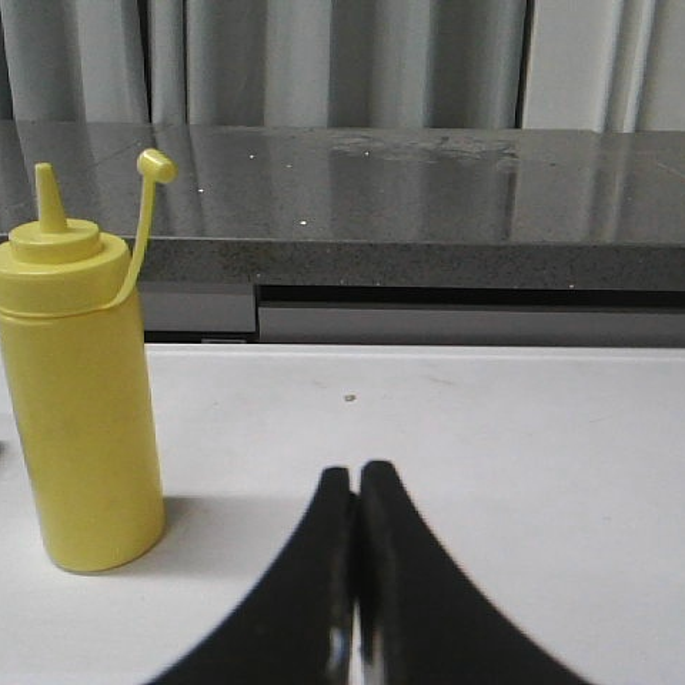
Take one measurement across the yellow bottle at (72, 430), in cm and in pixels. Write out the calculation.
Actual size: about 17.6 cm
Edges: (68, 568), (79, 220)
Size in pixels = sqrt((79 - 68)^2 + (568 - 220)^2) = 348 px
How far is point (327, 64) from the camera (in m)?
1.12
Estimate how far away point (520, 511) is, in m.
0.41
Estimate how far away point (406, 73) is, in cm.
115.1
